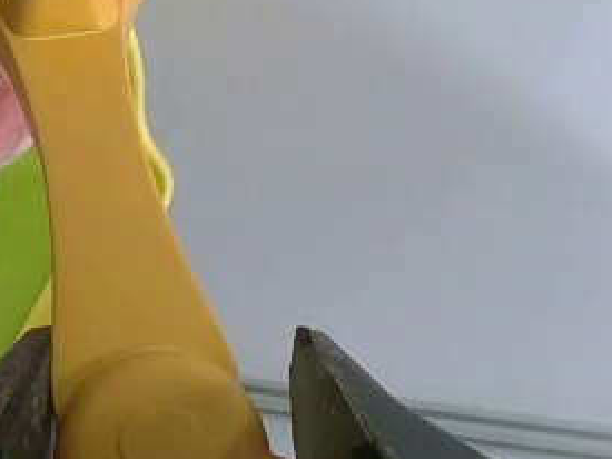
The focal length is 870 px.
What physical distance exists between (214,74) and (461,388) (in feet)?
1.295

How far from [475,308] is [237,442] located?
70.5 cm

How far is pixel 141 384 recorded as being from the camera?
0.386 ft

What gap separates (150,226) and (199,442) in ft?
0.126

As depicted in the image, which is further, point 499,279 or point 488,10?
point 499,279

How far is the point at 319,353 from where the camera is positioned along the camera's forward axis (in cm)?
13.0

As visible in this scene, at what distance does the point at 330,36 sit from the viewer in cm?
66.2

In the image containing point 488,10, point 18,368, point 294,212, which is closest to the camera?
point 18,368

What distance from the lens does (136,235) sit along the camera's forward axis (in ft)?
0.448

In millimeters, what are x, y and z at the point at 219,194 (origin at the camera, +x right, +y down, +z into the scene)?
(-79, -31, 775)

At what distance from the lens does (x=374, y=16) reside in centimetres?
64.7

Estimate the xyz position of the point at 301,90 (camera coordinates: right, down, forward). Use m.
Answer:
(-0.005, -0.110, 0.695)

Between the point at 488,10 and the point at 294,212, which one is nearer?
the point at 488,10

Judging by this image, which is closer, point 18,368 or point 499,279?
point 18,368

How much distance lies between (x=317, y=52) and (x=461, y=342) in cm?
31.7

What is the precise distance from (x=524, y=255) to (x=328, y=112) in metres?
0.206

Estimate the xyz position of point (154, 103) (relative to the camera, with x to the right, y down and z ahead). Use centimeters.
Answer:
(-12.9, -10.6, 72.7)

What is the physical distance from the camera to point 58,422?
11.9 cm

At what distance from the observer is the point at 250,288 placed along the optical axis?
0.839 m

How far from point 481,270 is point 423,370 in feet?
0.463

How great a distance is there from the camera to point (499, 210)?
0.732m

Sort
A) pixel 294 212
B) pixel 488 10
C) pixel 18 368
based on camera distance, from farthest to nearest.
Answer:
pixel 294 212 → pixel 488 10 → pixel 18 368

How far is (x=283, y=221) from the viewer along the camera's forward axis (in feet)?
2.559
